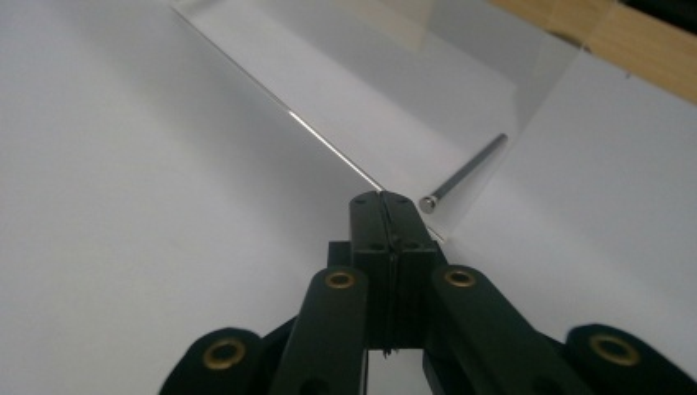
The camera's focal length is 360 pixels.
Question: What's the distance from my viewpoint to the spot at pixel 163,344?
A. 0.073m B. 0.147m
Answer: B. 0.147m

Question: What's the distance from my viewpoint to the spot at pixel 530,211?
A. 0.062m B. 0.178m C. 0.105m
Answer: B. 0.178m

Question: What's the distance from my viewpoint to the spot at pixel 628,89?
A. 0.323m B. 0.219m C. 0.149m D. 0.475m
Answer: B. 0.219m

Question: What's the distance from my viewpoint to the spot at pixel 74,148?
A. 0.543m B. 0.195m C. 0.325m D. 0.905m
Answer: B. 0.195m

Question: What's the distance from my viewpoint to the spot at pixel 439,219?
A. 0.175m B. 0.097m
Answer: A. 0.175m

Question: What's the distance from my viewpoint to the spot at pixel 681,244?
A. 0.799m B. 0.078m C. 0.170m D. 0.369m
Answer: C. 0.170m

